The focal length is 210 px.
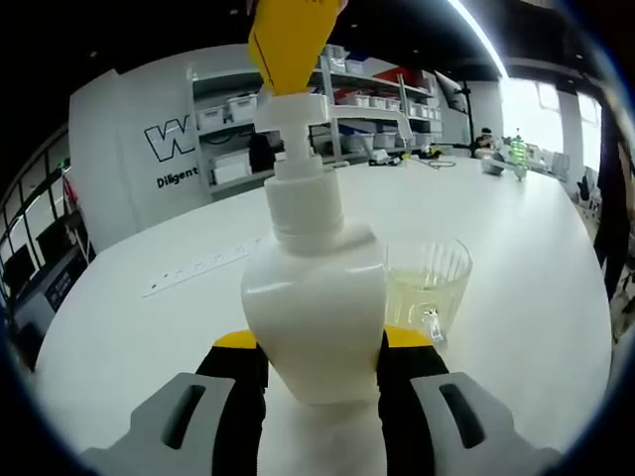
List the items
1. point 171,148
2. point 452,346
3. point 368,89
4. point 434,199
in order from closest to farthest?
point 452,346
point 434,199
point 171,148
point 368,89

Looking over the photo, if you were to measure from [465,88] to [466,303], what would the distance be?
6.620ft

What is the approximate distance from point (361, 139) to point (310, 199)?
2788 mm

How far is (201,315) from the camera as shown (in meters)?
0.221

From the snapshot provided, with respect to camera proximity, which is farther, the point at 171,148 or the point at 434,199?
the point at 171,148

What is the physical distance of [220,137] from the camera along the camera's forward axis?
2113 millimetres

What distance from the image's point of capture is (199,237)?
18.78 inches

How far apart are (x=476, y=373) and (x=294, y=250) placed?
0.173m

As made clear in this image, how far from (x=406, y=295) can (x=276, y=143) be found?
2773 millimetres

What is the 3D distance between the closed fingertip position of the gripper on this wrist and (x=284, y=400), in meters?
0.079

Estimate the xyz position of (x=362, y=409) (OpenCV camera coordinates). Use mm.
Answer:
(29, 121, 112)

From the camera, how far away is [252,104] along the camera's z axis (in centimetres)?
164.7

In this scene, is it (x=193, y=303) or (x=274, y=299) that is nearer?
(x=274, y=299)

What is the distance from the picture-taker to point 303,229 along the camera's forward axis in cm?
7.3

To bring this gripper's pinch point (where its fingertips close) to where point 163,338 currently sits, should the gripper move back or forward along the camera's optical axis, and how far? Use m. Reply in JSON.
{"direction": "forward", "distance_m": 0.058}

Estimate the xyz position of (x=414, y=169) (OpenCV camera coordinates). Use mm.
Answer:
(439, -332, 899)

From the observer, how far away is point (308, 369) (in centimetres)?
8.6

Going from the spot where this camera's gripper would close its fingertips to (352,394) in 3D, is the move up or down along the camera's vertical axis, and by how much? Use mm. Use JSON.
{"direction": "down", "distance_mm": 47}

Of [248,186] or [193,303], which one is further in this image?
[248,186]

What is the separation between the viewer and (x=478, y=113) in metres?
3.357

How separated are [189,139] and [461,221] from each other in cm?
266.6

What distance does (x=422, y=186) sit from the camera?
60.3 centimetres

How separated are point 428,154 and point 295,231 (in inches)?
55.56

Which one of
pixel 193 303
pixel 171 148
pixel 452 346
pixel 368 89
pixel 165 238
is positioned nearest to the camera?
pixel 452 346

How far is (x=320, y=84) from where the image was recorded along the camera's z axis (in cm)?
233.4

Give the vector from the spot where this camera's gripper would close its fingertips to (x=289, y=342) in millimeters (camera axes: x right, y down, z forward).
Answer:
(-10, -9, -49)

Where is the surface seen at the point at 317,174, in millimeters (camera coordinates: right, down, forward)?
(-2, -22, 69)
